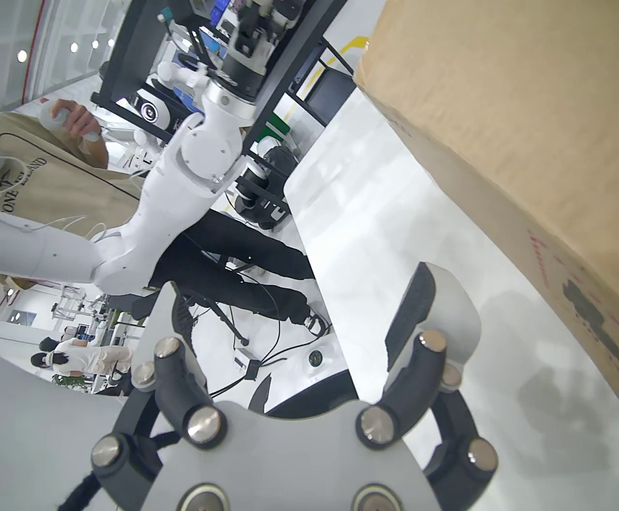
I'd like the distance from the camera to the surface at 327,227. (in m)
0.411
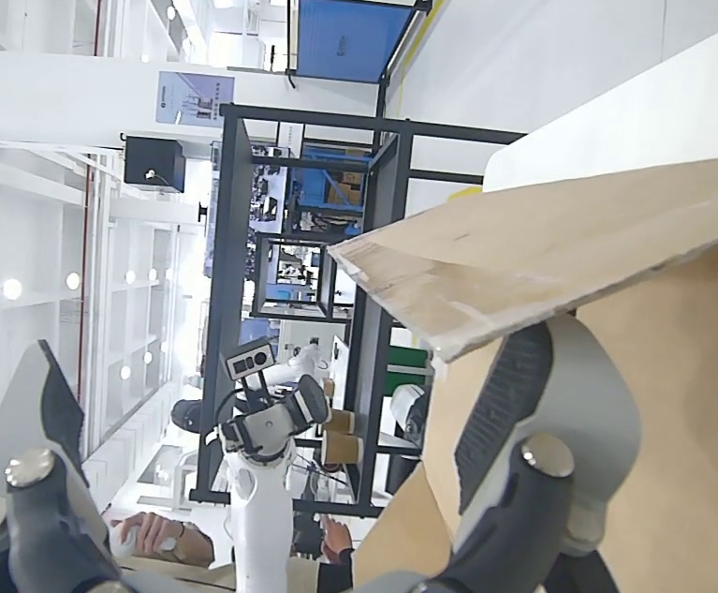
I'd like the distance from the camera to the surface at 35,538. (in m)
0.060
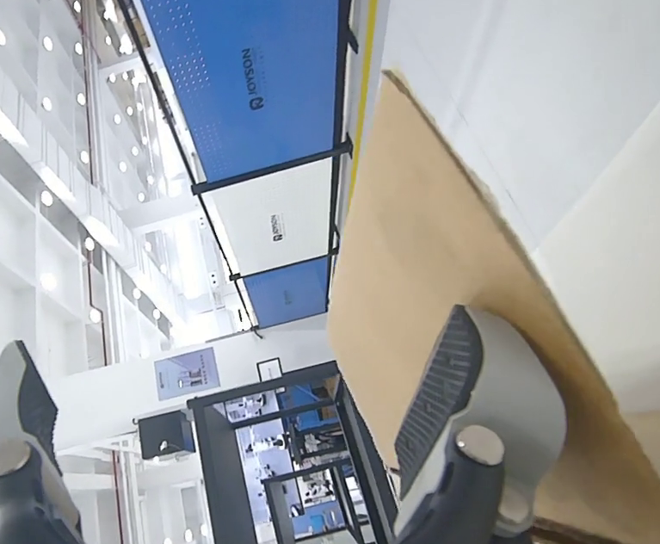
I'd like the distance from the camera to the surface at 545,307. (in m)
0.097
